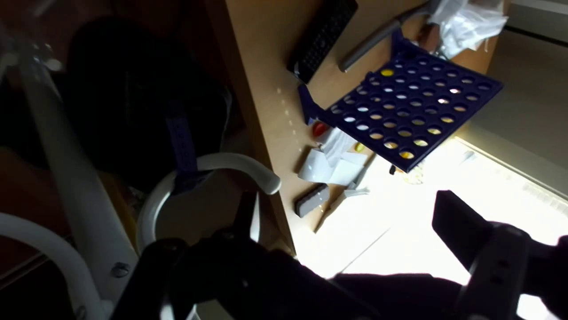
Prompt: If you measured straight from point (x=420, y=246) to point (x=321, y=269) with a ruler, what would you get?
Response: Roughly 0.45m in a straight line.

Prompt: How far does point (x=407, y=189) sit from point (x=376, y=70)?
Response: Roughly 0.76m.

Prompt: Between point (x=376, y=70) and point (x=321, y=269), which is at greater depth?
Response: Probably point (x=321, y=269).

Prompt: Point (x=420, y=246): less than 3m from camera?
Response: yep

Prompt: What's the camera depth reading for point (x=520, y=118)?
Response: I'd say 1.46m.

Prompt: Point (x=520, y=118) is how far from point (x=542, y=74)?
Response: The distance is about 0.23m.

Prompt: Is it point (x=355, y=66) or point (x=542, y=74) that's closer to the camera?
Response: Closer: point (x=355, y=66)

Prompt: From where this photo was taken, how far away is point (x=407, y=189)?
Response: It's roughly 1.30m from the lens.

